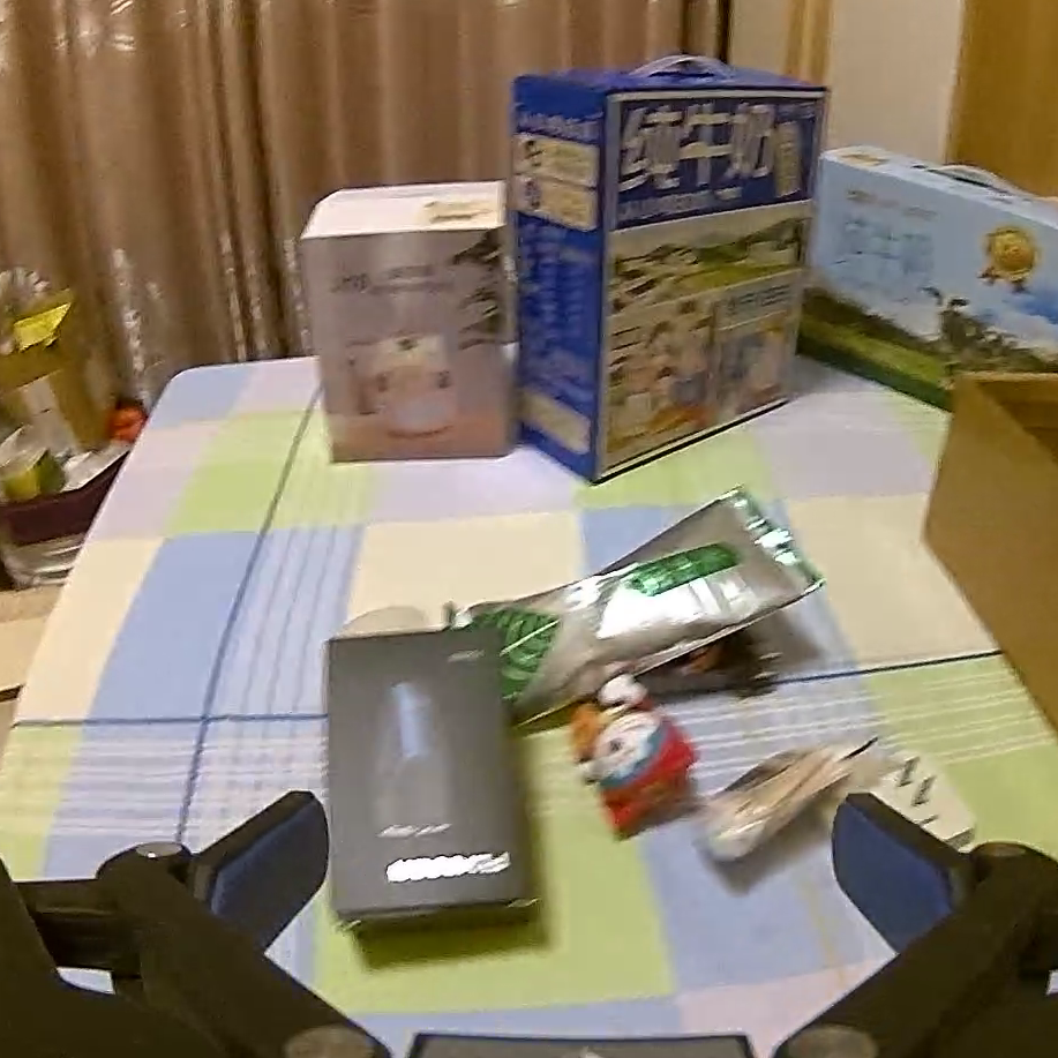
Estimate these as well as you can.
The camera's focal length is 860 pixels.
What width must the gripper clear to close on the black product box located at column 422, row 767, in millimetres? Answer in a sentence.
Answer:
For the black product box located at column 422, row 767, the width is 75 mm.
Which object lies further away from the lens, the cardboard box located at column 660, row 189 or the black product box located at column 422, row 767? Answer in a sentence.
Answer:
Of the cardboard box located at column 660, row 189 and the black product box located at column 422, row 767, the more distant from the viewpoint is the cardboard box.
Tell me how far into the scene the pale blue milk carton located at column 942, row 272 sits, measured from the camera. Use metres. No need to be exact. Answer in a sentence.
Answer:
Looking through the camera, the pale blue milk carton located at column 942, row 272 is about 0.66 m away.
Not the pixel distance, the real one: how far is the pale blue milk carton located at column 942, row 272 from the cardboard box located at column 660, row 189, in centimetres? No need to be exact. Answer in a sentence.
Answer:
The Euclidean distance from the pale blue milk carton located at column 942, row 272 to the cardboard box located at column 660, row 189 measures 31 cm.
